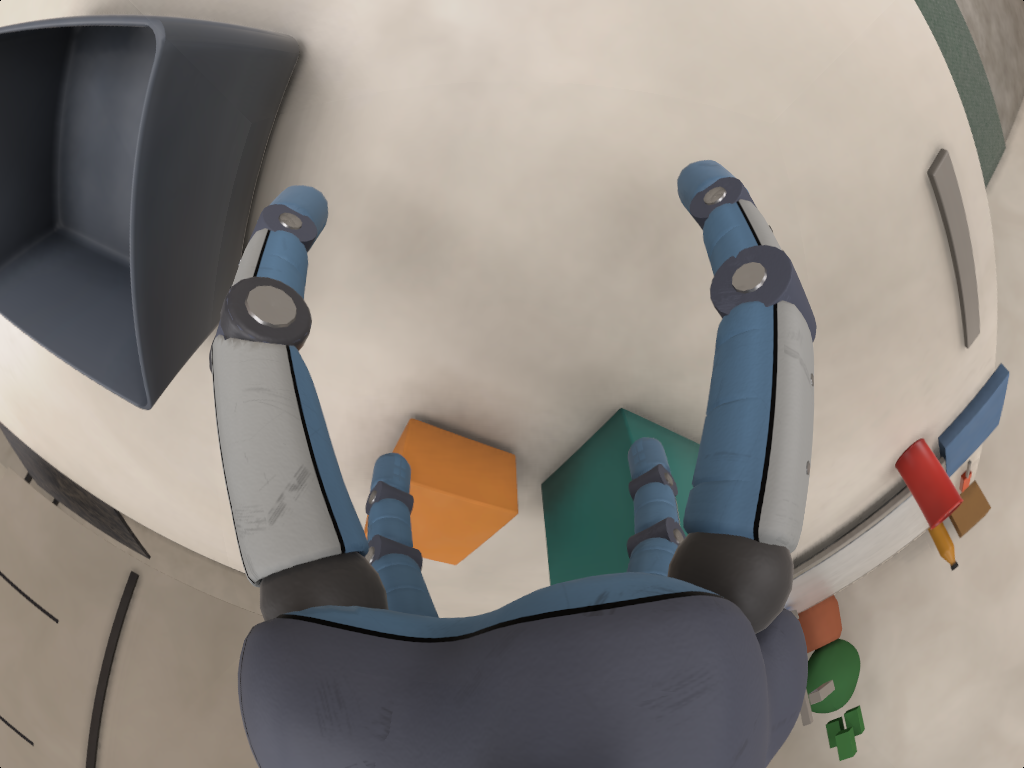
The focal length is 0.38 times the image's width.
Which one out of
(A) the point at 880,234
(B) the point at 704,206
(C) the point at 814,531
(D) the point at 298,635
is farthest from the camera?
(C) the point at 814,531

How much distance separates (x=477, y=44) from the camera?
11.5cm

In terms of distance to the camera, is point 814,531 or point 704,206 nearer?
point 704,206

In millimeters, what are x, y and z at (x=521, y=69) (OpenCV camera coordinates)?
(4, -131, 123)

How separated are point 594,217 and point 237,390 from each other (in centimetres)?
16.6

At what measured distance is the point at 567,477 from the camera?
0.275 metres

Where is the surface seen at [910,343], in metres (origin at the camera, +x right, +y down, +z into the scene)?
(0.371, -0.038, 0.219)

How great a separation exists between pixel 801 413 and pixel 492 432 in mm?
228

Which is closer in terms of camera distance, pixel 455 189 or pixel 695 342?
pixel 455 189

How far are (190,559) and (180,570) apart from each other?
184 mm

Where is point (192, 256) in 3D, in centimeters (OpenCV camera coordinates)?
(-13.3, -5.3, 11.6)

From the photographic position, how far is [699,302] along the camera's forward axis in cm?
20.0

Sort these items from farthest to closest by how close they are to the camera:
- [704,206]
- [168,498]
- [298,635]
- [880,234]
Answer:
[168,498] → [880,234] → [704,206] → [298,635]

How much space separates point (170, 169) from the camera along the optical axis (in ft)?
0.247

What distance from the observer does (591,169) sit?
15.4cm

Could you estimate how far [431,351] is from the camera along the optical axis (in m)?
0.218

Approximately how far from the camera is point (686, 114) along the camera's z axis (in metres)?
0.134

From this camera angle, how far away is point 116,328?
5.05 inches

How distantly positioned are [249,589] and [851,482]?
15.376 ft

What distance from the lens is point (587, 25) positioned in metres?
0.109

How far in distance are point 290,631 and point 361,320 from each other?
0.628 ft

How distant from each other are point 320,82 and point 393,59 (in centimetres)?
3.5
